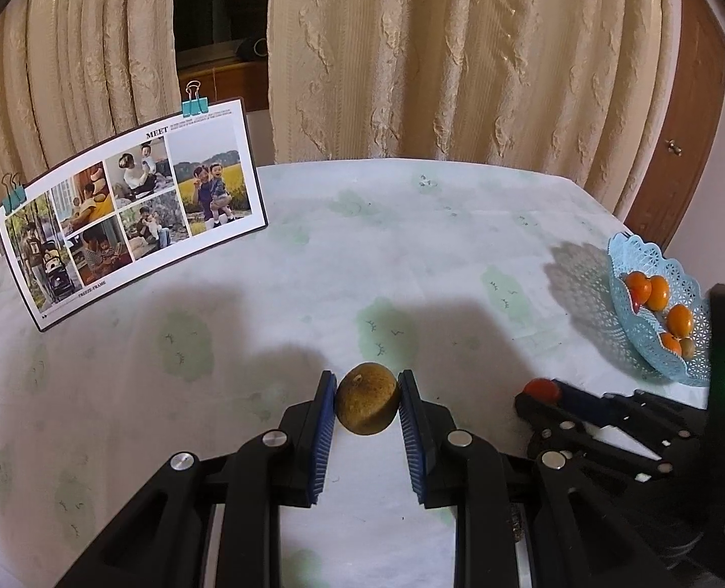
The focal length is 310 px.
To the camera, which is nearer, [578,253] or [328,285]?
[328,285]

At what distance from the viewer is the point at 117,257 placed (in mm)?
230

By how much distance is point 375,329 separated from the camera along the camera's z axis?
227 mm

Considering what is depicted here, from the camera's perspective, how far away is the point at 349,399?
10.6 cm

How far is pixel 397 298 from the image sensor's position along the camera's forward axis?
25.0 centimetres

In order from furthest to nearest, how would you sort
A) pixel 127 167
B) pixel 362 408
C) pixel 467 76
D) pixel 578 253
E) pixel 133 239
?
pixel 467 76, pixel 578 253, pixel 133 239, pixel 127 167, pixel 362 408

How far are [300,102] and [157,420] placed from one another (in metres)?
0.57

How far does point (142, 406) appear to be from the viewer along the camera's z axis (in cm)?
16.5

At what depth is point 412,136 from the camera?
617 millimetres

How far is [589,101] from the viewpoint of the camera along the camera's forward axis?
556mm

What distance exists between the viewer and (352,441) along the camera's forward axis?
0.17m

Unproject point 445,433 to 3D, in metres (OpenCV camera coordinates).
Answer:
(0.023, 0.039, 0.078)

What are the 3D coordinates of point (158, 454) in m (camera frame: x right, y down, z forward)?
(-0.128, 0.099, 0.144)

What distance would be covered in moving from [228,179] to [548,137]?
31.30 inches

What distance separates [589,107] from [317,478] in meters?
0.99

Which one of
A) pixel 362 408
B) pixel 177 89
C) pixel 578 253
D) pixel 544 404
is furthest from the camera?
pixel 177 89

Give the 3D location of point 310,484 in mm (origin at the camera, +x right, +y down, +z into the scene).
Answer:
(-13, 46, 65)

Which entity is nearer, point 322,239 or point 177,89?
point 322,239

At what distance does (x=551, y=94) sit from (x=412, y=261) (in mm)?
720

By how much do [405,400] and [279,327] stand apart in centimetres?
14.4

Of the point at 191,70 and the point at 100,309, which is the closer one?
the point at 100,309

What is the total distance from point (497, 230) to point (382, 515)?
0.31 metres

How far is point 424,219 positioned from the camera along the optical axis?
336 millimetres
